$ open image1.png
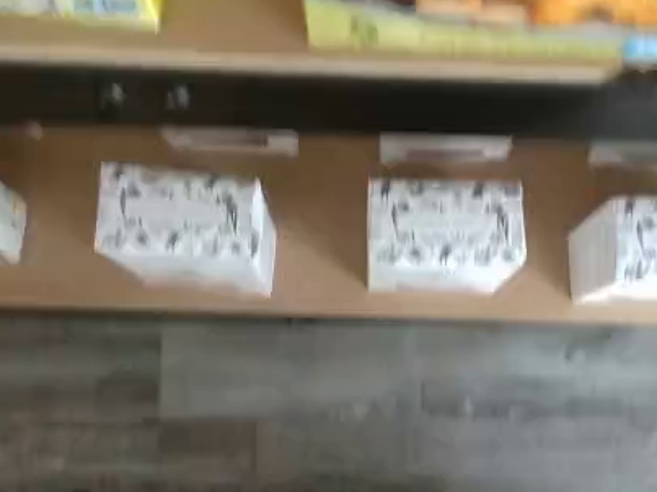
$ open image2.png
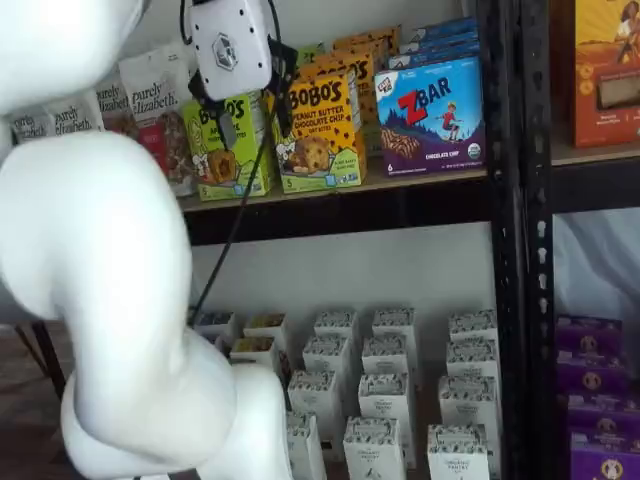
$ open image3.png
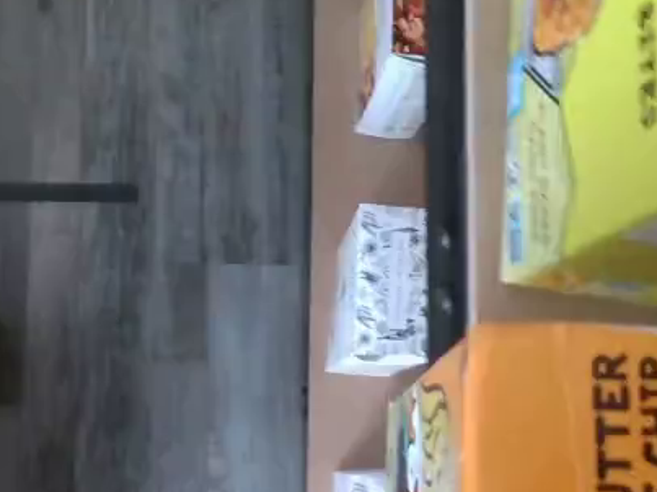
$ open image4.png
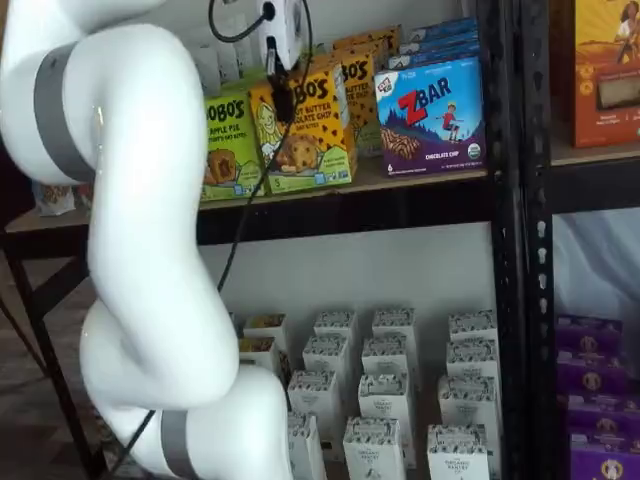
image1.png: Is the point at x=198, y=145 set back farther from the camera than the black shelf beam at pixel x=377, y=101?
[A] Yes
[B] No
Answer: [A]
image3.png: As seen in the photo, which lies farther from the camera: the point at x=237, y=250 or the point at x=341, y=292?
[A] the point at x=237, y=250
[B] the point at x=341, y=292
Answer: [A]
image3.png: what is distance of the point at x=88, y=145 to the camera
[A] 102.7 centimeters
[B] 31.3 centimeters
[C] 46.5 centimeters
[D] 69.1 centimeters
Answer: [A]
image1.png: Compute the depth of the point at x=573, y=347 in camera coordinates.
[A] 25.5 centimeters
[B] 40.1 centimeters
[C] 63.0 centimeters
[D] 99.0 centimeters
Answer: [D]
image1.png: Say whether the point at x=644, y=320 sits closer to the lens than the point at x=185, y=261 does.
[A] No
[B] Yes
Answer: [A]
